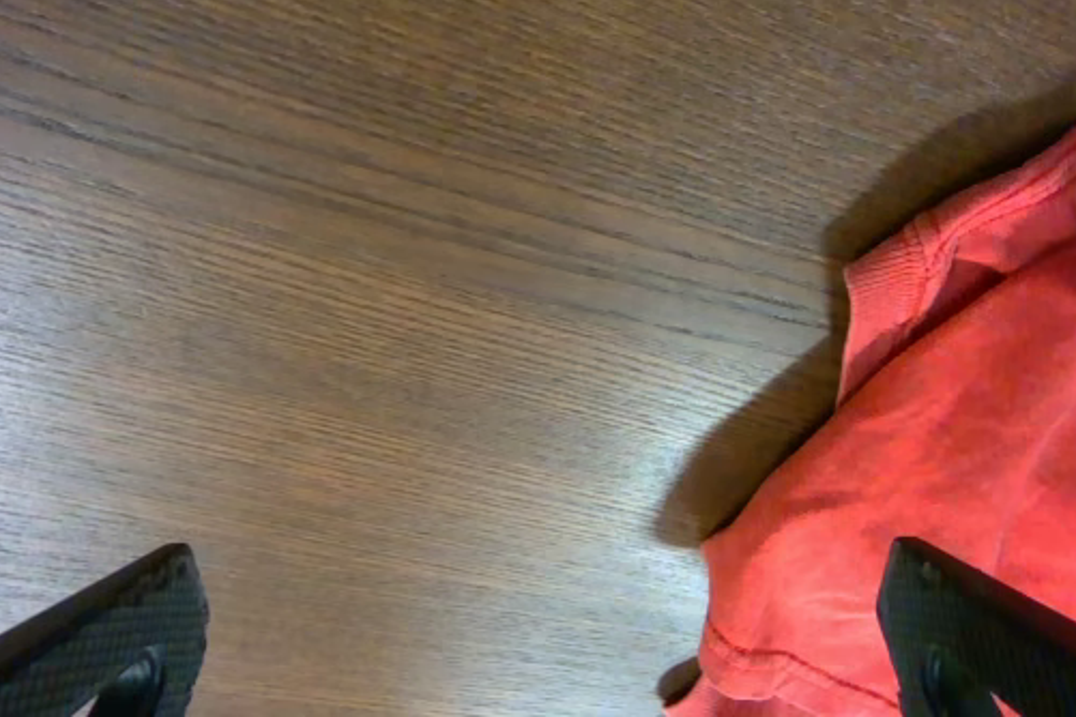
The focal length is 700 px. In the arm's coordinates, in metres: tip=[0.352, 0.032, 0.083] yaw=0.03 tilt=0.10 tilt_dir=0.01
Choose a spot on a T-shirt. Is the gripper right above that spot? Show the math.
T-shirt: at (1025, 439)
Going straight down, the gripper lands at: (509, 301)
Error right in the image ≈ 0.131 m
Error up in the image ≈ -0.030 m
Image right, in the arm's axes = (cos(yaw), sin(yaw)) = (cos(0.03), sin(0.03)) = (1.000, 0.030)
Image up, in the arm's axes = (-sin(yaw), cos(yaw)) = (-0.030, 1.000)
Move = error right × image right + error up × image up = 0.131 × (1.000, 0.030) + (-0.030) × (-0.030, 1.000) = (0.132, -0.026) m
Target = tip + move = (0.352, 0.032) + (0.132, -0.026) = (0.484, 0.006) m
Distance to move = √(0.132² + (-0.026)²) = 0.135 m
Lined up (within 0.02 m)? 0.135 ≥ 0.02, so no
